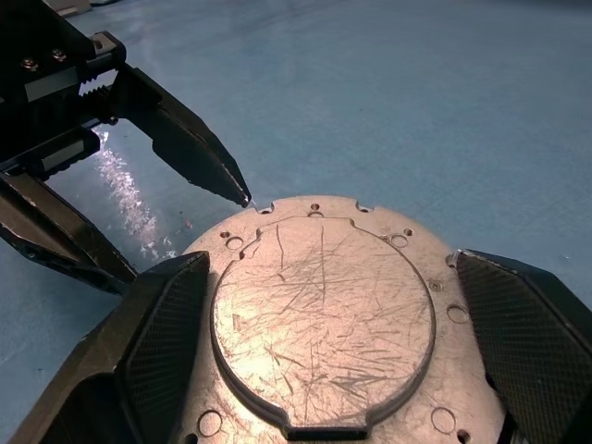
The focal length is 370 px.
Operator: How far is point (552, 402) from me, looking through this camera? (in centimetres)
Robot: About 6.4 cm
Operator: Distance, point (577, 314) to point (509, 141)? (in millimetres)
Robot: About 206 mm
